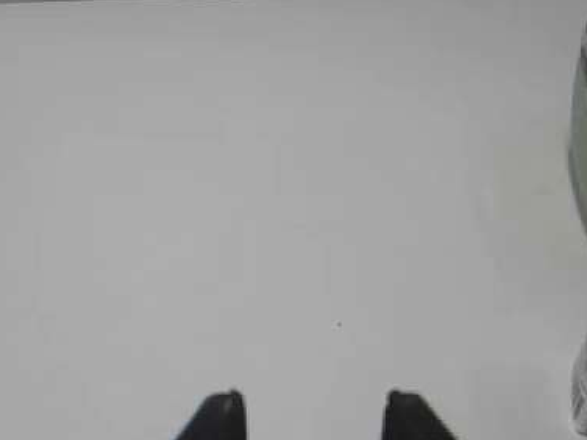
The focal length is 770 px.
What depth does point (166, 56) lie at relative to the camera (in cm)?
61.1

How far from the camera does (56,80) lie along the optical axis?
1.923 feet

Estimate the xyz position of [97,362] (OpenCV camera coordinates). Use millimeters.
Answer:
(-103, 75, 401)

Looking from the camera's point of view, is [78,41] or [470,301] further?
[78,41]

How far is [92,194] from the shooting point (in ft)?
1.620

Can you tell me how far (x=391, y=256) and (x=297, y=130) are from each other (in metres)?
0.132

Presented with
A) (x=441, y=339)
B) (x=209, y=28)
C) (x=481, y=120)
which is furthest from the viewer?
(x=209, y=28)

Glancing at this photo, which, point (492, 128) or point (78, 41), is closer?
point (492, 128)

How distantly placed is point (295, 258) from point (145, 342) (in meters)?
0.101

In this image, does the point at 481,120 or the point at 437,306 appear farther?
the point at 481,120

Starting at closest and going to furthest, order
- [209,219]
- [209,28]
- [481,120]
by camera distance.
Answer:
[209,219]
[481,120]
[209,28]

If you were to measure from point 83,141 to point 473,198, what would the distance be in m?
0.266

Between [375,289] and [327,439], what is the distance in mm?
99

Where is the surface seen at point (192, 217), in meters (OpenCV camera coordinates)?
(-0.063, -0.001, 0.478)

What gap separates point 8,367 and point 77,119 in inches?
8.36

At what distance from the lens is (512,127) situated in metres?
0.545

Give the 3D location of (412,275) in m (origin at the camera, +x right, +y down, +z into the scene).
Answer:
(0.069, 0.032, 0.444)

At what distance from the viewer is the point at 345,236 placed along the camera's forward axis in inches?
18.35

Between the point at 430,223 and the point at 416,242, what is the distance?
0.062 feet

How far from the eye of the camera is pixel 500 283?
442 millimetres

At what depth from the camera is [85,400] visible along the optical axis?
384 mm

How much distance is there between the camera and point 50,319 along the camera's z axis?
421 mm

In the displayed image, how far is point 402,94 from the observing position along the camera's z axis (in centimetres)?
57.3
